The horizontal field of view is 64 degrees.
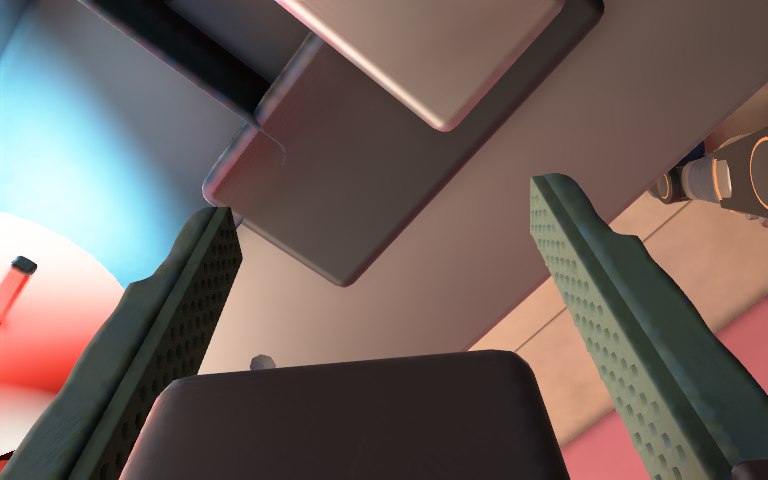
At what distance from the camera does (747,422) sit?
8.1cm

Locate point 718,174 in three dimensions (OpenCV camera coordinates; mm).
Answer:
(464, -91, 849)

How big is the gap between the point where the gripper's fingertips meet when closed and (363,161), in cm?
11.1

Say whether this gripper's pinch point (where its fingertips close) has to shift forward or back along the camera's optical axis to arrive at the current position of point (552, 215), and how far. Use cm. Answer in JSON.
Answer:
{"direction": "back", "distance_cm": 2.6}

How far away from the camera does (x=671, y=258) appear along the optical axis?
1284mm

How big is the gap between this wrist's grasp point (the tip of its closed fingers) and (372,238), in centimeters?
12.7

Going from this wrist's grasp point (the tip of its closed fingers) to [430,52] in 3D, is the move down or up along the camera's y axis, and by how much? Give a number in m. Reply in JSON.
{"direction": "up", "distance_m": 0.053}

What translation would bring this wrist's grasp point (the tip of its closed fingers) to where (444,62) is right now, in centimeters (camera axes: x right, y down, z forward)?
(2.0, -5.1, 2.7)

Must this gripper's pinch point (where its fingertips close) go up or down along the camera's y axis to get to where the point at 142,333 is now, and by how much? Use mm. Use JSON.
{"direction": "down", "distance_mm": 23}

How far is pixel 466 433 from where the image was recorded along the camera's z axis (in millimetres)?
42

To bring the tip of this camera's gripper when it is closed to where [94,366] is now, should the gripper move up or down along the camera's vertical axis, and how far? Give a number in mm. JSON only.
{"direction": "down", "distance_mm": 28}

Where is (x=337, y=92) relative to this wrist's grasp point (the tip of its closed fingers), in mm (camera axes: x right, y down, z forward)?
(-19, -57, 92)

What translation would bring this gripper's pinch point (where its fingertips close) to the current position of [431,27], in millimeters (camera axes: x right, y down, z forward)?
(15, -60, 21)

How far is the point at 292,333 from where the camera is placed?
1.306 ft

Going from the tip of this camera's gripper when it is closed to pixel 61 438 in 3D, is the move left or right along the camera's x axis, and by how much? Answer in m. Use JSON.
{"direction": "left", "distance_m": 0.048}

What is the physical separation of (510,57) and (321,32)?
0.060 metres

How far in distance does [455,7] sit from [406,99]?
0.106 feet

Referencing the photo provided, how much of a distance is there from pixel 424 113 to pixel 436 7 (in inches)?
1.32

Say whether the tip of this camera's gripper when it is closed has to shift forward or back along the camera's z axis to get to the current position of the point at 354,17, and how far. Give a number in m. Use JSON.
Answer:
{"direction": "forward", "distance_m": 0.020}

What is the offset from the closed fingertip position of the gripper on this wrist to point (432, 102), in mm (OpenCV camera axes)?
(16, -39, 33)
